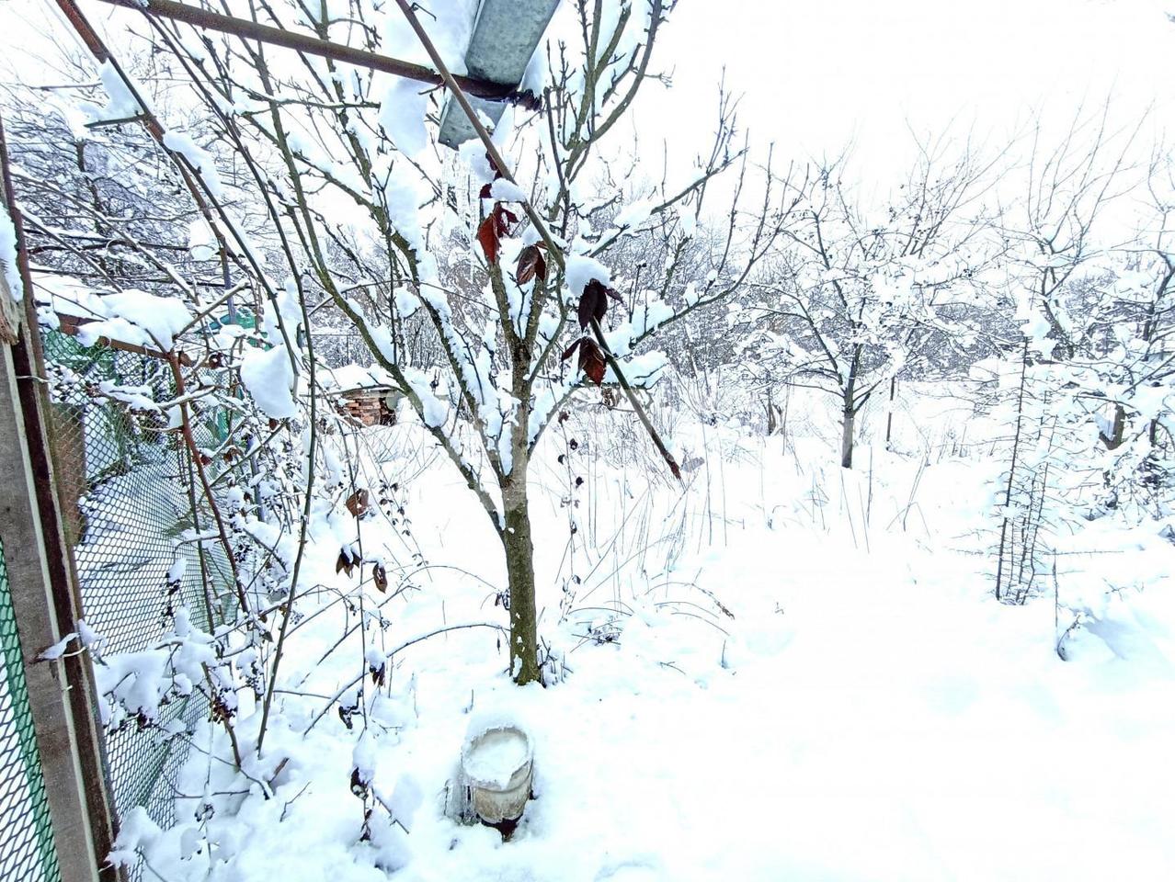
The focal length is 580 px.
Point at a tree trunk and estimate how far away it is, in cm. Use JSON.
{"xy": [520, 579], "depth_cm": 281.0}
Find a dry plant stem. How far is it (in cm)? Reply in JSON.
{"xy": [205, 480], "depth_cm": 223.8}
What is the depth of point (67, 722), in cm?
158.9
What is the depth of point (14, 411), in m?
1.508
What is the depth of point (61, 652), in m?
1.542
